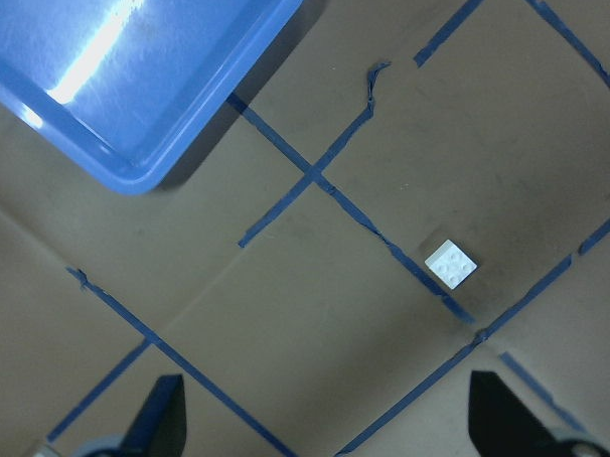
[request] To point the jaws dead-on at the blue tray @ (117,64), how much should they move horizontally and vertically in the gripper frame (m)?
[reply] left: 0.172, up: 0.172
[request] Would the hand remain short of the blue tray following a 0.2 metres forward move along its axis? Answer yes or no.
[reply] yes
